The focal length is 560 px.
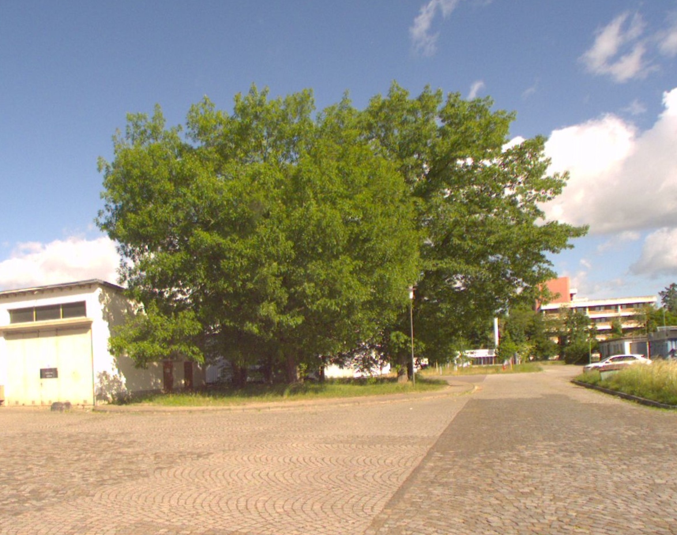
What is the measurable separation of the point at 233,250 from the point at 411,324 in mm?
17941

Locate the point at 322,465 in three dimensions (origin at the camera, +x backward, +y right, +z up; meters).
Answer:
(-8.22, -0.26, -2.95)

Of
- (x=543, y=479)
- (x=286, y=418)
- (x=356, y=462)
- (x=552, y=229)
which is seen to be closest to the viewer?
(x=543, y=479)

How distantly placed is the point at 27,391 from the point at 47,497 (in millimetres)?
21792

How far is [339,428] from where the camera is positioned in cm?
1317

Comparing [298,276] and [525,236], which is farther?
[525,236]

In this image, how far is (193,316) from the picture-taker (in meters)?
21.7

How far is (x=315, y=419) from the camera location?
15732 millimetres

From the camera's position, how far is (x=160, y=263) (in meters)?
21.7

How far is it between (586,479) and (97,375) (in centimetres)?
2162

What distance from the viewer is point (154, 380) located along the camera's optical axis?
89.4 ft

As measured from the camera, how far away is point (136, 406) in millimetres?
21700

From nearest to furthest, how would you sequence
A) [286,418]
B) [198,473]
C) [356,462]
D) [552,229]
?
[198,473] → [356,462] → [286,418] → [552,229]

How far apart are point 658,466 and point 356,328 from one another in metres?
17.8

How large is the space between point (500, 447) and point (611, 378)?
24319 millimetres

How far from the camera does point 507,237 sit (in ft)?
105

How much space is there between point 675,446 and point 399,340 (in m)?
25.3

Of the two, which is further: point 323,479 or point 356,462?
point 356,462

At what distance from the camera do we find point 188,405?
72.0ft

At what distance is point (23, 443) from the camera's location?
1149cm

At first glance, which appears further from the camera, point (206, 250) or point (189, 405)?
point (206, 250)

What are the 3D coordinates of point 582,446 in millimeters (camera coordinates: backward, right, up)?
(-9852, 4018, -3001)

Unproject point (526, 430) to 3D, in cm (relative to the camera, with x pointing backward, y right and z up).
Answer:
(-1187, 377, -334)
